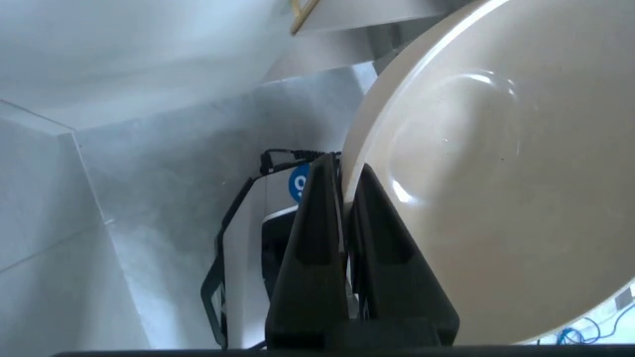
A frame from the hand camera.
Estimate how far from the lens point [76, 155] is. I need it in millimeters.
744

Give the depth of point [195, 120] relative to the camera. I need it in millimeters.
862

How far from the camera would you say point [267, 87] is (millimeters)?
924

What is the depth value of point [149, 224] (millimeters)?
860

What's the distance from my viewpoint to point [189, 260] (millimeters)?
927

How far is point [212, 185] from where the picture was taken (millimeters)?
910

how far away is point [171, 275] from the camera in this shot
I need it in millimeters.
915

